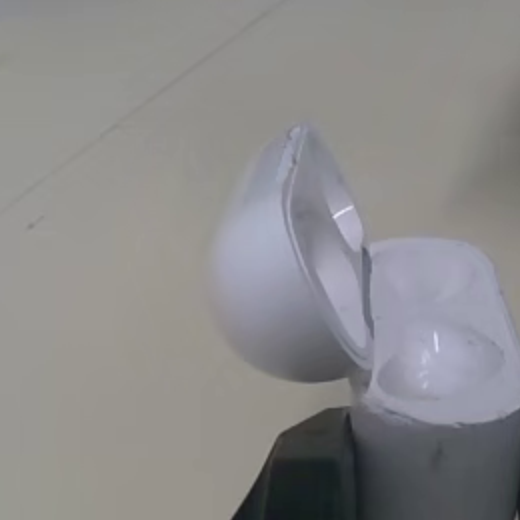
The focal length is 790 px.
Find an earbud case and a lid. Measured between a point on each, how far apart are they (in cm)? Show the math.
Earbud case: at (433, 395), depth ≈ 8.4 cm
Lid: at (273, 263), depth ≈ 8.1 cm
Offset in the image plane ≈ 2.2 cm
Depth offset = 8.4 − 8.1 = 0.3 cm
Straight-line distance = √(offset in the image plane² + depth offset²) = √(2.2² + 0.3²) = 2.2 cm
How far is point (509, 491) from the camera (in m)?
0.09
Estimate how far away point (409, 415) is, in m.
0.08
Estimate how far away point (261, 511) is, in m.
0.07
